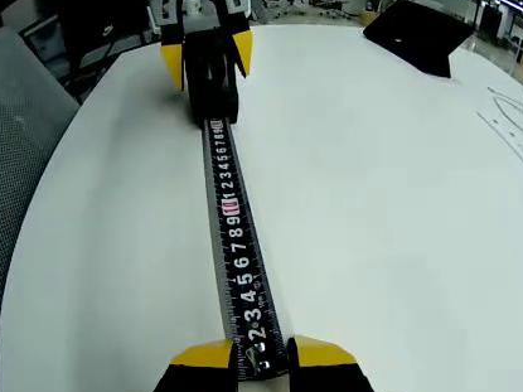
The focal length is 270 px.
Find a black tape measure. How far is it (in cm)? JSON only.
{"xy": [247, 303], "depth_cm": 12.9}
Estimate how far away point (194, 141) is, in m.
0.230
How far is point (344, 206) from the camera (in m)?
0.179
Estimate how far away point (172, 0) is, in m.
0.184
